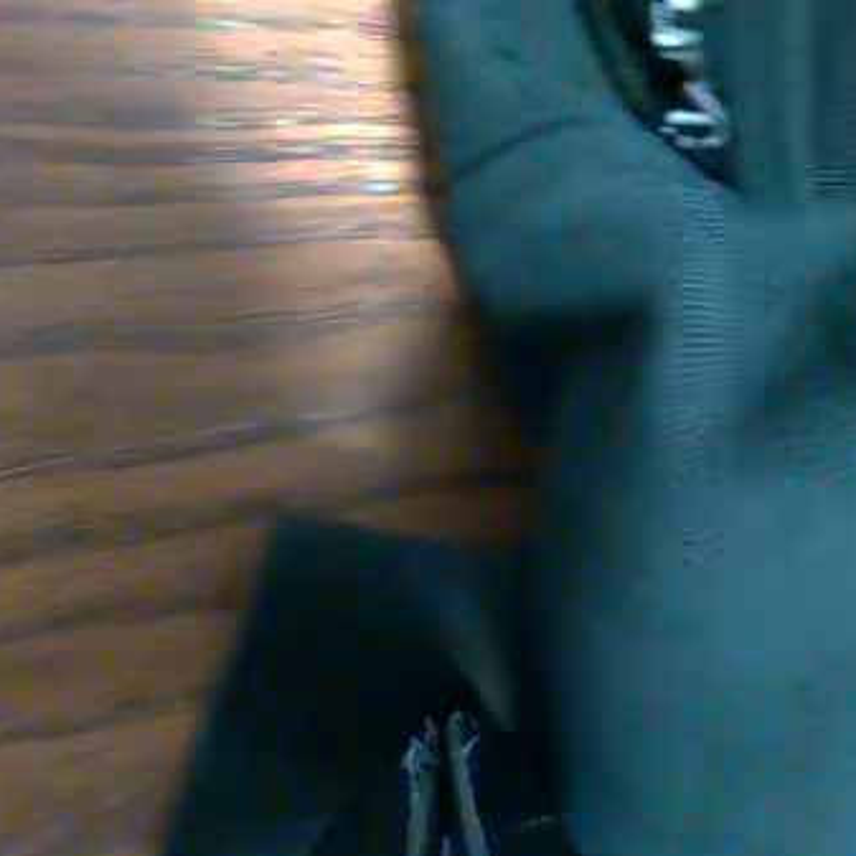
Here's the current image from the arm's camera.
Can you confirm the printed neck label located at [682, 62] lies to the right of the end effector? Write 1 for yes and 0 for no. 1
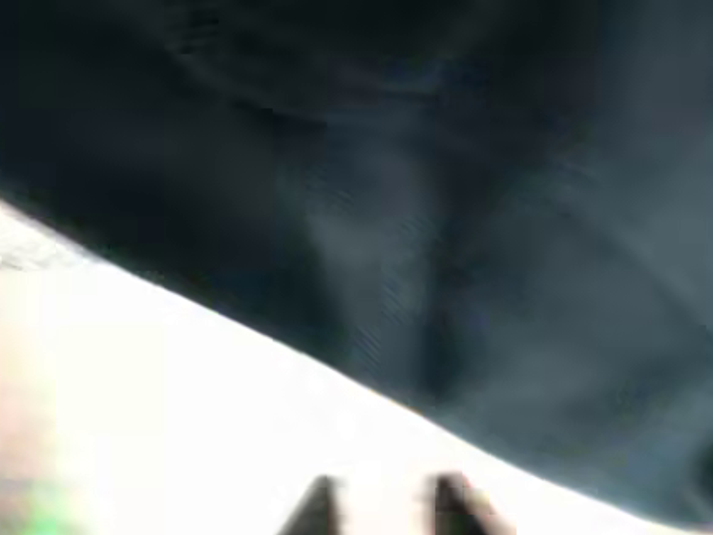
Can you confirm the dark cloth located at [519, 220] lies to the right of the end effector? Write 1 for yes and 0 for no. 1
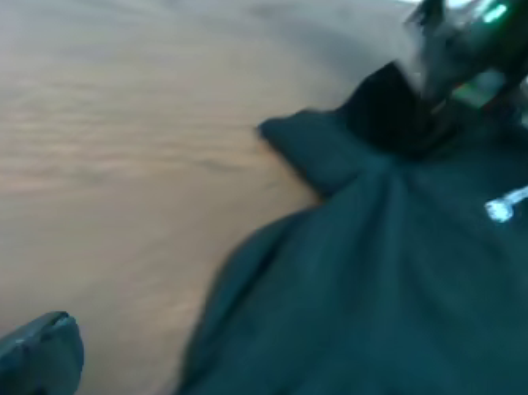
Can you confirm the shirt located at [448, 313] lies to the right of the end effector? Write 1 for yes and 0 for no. 1
